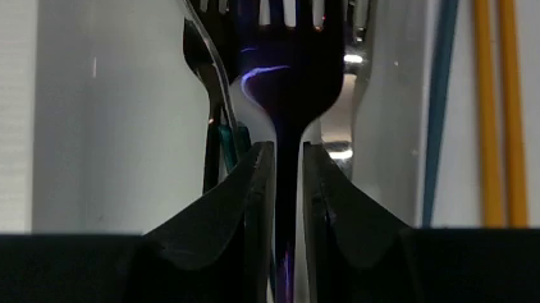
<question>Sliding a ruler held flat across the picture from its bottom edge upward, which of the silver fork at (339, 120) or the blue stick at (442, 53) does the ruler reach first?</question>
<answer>the silver fork</answer>
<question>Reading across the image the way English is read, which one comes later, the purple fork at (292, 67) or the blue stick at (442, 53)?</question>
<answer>the blue stick</answer>
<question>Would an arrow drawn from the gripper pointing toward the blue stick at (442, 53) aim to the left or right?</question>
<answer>right</answer>
